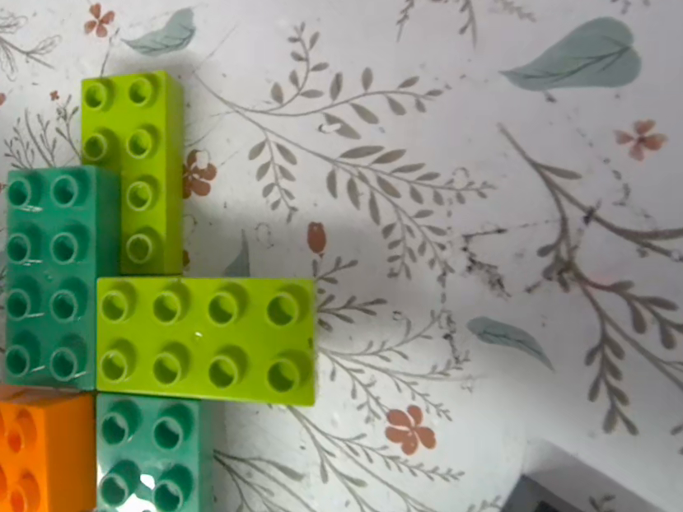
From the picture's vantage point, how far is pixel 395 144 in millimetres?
190

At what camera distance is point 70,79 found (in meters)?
0.19

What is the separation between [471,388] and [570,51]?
9.9cm

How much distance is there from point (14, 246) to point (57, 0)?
0.10m

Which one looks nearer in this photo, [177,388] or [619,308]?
[177,388]

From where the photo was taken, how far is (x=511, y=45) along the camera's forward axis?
190 mm

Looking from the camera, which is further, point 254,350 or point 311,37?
point 311,37

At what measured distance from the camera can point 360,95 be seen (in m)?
0.19

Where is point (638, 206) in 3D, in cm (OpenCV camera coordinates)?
(8.0, -1.4, 18.9)

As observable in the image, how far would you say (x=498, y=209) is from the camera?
0.19 meters

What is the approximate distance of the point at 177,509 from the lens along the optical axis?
0.511 feet

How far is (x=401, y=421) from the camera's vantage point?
0.621ft

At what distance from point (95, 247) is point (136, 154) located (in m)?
0.03

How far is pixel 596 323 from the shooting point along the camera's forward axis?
0.619 ft

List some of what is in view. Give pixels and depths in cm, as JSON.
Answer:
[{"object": "dark green brick", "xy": [153, 461], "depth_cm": 15.7}]

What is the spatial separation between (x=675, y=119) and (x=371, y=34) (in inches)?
3.41

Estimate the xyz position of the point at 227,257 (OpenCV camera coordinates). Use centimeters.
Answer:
(-4.0, 0.0, 19.1)
